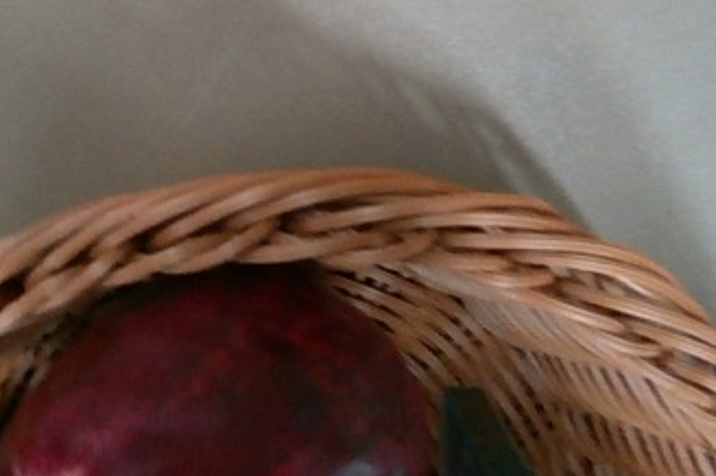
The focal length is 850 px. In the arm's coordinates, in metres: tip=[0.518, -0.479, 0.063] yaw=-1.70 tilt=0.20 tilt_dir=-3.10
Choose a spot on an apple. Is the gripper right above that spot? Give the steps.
Apple: pixel (206, 457)
Spot straight below the gripper: (191, 436)
Gap right in the image: about 0.004 m
Gap up in the image: about 0.003 m
Image right, in the arm's axes = (cos(yaw), sin(yaw)) = (cos(-1.70), sin(-1.70)) = (-0.129, -0.992)
Image up, in the arm's axes = (-sin(yaw), cos(yaw)) = (0.992, -0.129)
Move = gap right * image right + gap up * image up = 0.004 * (-0.129, -0.992) + 0.003 * (0.992, -0.129) = (0.002, -0.004) m
New position = tip + move = (0.518, -0.479) + (0.002, -0.004) = (0.520, -0.483) m
Length of the move = sqrt(0.002^2 + (-0.004)^2) = 0.004 m
Lined up (within 0.02 m)? 0.004 < 0.02, so yes
